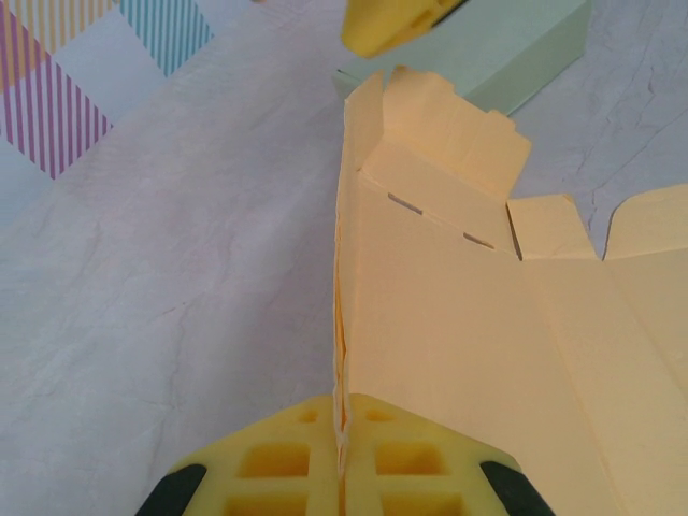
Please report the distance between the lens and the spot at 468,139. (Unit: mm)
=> approx. 234 mm
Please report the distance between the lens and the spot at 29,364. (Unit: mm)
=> approx. 294 mm
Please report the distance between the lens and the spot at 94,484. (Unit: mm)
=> approx. 230 mm
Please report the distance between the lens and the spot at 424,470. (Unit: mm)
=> approx. 71 mm
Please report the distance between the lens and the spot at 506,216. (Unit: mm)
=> approx. 242 mm
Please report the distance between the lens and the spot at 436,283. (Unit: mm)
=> approx. 181 mm
